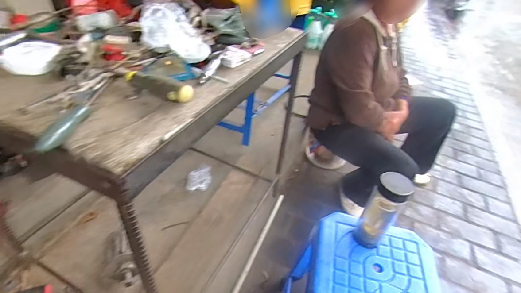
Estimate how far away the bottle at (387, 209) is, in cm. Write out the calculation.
Edge pixels: (402, 175), (358, 243)
Actual size ≈ 17.7 cm
Size in pixels = √((402 - 358)² + (243 - 175)²) = 81 px
Focal length ≈ 290 px
Distance from the camera = focal length · actual size / size in pixels = 290 · 17.7 / 81 = 63.4 cm
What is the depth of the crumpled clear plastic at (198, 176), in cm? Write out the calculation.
Edge pixels: (186, 177), (212, 177)
Actual size ≈ 9.8 cm
Size in pixels = 212 - 186 = 26 px
Distance from the camera = focal length · actual size / size in pixels = 290 · 9.8 / 26 = 109.3 cm
